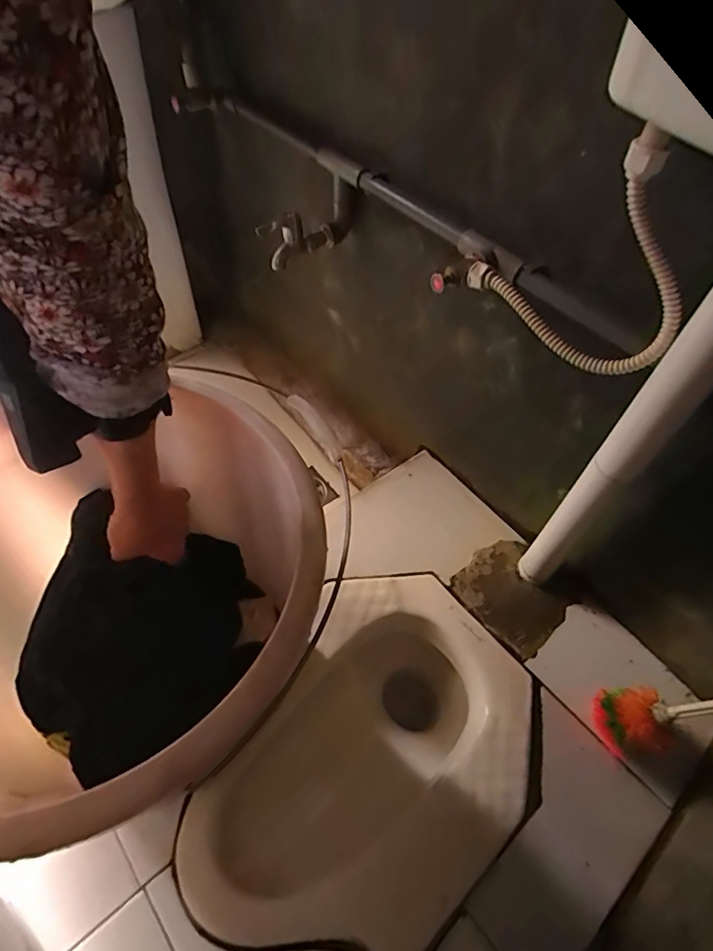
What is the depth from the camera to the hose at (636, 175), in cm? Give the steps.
Opposite edges: (472, 289), (666, 134)
True size across the line of sight ≈ 22.7 cm
Size in the image = √((666 − 472)² + (289 − 134)²) = 248 px
Focal length ≈ 500 px
Distance from the camera = focal length × true size / size in the image = 500 × 22.7 / 248 = 45.8 cm
